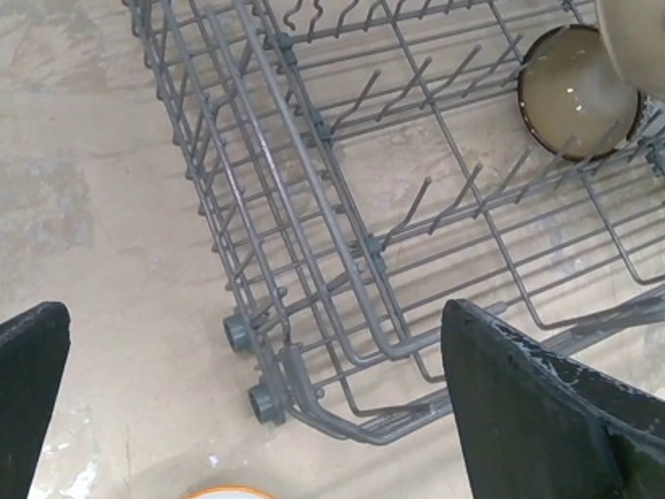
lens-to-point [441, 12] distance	59 centimetres
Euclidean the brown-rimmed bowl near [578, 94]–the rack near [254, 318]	32 centimetres
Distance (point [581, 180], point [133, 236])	40 centimetres
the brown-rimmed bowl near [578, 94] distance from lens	52 centimetres
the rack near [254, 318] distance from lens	45 centimetres
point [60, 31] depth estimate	49 centimetres
